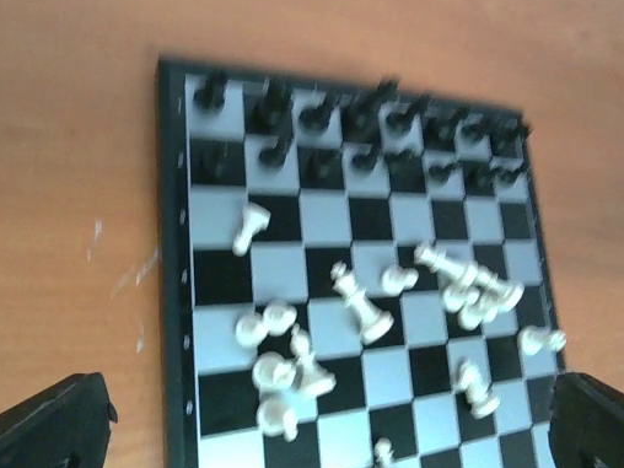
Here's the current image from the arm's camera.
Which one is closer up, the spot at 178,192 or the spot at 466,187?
Looks like the spot at 178,192.
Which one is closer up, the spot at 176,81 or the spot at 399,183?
Looks like the spot at 176,81.
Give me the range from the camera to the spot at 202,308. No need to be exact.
Roughly 0.25 metres.
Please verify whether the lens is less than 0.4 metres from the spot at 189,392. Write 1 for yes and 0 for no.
1
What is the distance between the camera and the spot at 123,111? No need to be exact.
Roughly 0.27 metres from the viewpoint.
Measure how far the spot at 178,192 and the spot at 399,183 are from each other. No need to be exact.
It's about 0.14 metres.
